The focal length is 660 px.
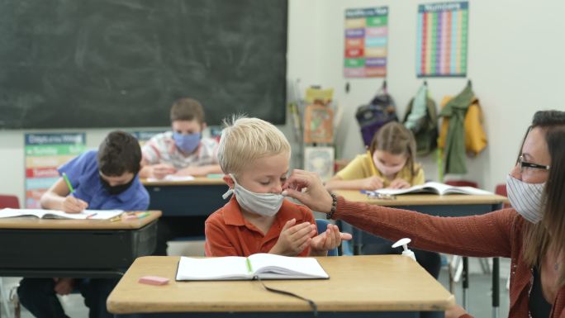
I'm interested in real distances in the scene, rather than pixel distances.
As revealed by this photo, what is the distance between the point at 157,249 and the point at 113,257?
140cm

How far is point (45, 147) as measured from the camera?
16.3 feet

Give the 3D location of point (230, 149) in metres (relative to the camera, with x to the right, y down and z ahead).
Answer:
(-0.16, -0.03, 2.06)

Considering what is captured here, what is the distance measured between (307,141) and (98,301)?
331cm

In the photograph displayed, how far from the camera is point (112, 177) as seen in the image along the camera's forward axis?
3.11 metres

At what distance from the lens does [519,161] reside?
1903 millimetres

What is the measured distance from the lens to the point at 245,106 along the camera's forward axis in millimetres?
6035

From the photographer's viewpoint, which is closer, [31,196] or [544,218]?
[544,218]

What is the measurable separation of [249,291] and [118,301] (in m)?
0.28

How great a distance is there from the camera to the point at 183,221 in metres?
4.23

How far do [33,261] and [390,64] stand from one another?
400 cm

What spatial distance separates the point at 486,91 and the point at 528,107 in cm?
40

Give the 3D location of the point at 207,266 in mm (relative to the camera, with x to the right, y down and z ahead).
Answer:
(-188, 270, 1656)

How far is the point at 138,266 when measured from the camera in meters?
1.72

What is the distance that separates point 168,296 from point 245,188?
0.67 meters

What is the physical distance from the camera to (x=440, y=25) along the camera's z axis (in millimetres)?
5652

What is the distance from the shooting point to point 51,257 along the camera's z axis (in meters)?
2.80

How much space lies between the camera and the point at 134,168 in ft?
10.2

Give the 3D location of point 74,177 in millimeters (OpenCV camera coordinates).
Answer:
(-1029, 94, 3268)

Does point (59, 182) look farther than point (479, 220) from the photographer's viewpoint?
Yes

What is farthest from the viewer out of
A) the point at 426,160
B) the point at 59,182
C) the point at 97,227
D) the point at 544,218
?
the point at 426,160

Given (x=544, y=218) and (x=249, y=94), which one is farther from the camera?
(x=249, y=94)

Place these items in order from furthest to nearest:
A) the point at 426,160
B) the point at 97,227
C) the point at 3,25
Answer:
the point at 426,160 → the point at 3,25 → the point at 97,227
